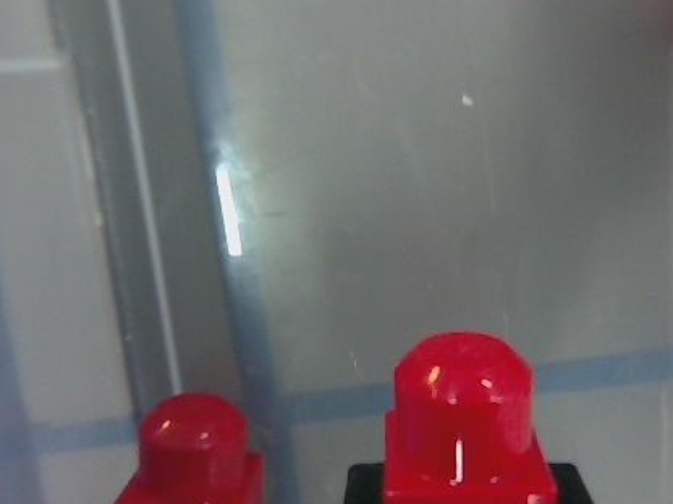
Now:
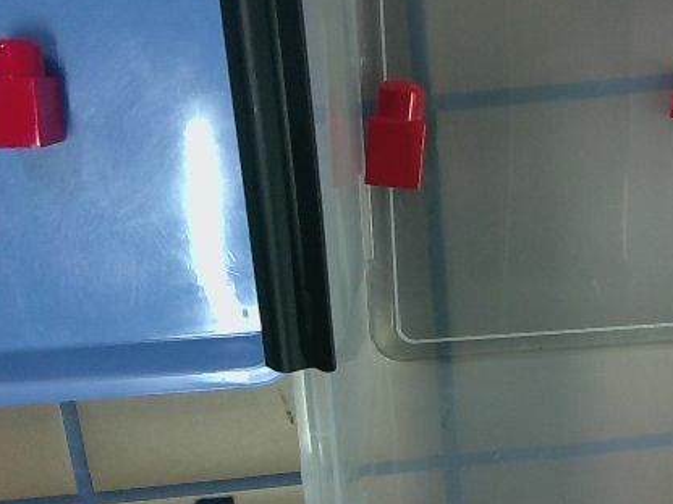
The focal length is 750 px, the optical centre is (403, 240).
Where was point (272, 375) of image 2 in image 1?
out of view
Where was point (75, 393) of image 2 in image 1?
out of view
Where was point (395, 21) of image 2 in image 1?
[187, 260]
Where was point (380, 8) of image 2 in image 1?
[153, 235]
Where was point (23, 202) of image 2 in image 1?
out of view
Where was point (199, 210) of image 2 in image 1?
out of view
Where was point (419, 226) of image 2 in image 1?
out of view
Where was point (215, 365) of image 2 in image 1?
out of view
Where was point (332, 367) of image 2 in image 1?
out of view
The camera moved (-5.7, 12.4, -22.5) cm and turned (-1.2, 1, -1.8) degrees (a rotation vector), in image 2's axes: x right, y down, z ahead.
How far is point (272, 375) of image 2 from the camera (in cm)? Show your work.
In image 1: out of view, so can't triangulate
Estimated depth ≈ 44.7 cm
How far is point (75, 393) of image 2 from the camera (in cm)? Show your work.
In image 1: out of view, so can't triangulate
Estimated depth ≈ 44.5 cm
